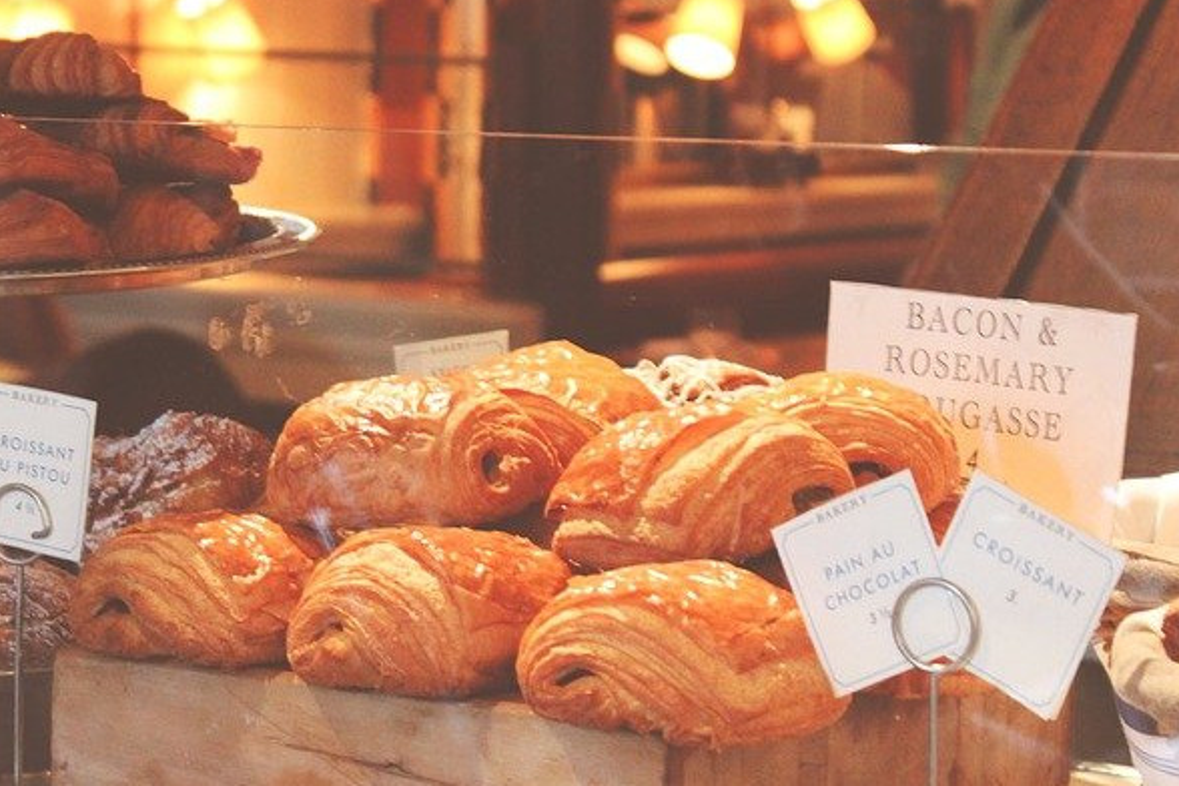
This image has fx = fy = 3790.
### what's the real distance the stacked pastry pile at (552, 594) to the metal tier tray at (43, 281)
About 0.36 m, straight-line.

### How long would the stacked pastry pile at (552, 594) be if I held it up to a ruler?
It measures roughly 0.35 m.

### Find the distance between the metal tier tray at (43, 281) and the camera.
Estimated at 1.77 m.

